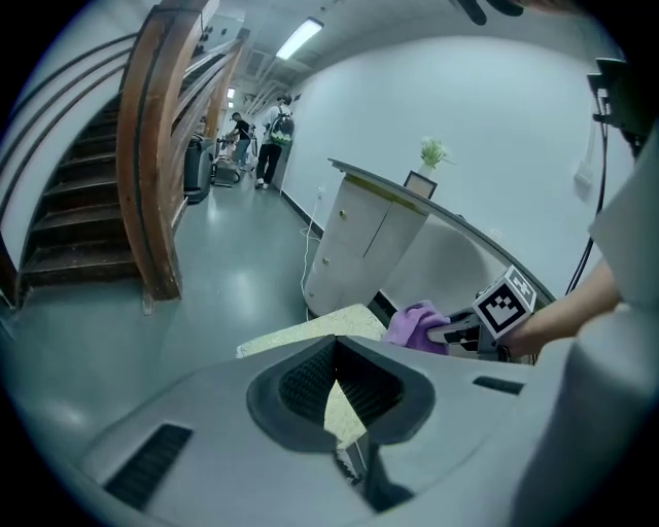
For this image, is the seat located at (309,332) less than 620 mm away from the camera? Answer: Yes
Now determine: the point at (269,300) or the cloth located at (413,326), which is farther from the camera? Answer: The point at (269,300)
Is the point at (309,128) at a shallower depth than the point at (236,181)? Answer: Yes
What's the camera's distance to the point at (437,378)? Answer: 48 mm
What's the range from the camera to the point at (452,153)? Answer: 633 mm
